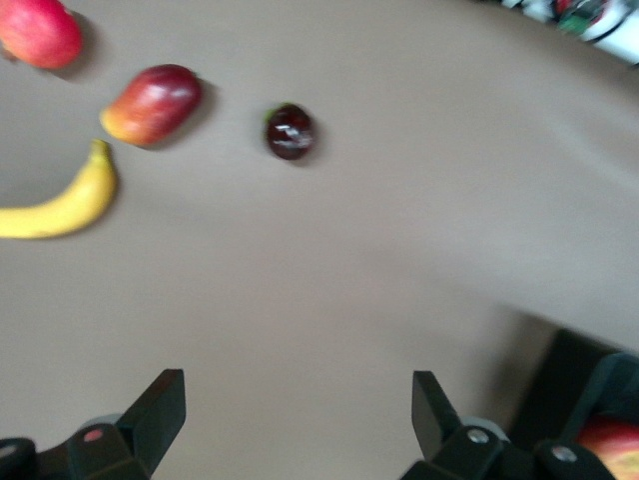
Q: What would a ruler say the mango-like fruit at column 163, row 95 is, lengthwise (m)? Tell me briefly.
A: At its longest, the mango-like fruit at column 163, row 95 measures roughly 0.112 m.
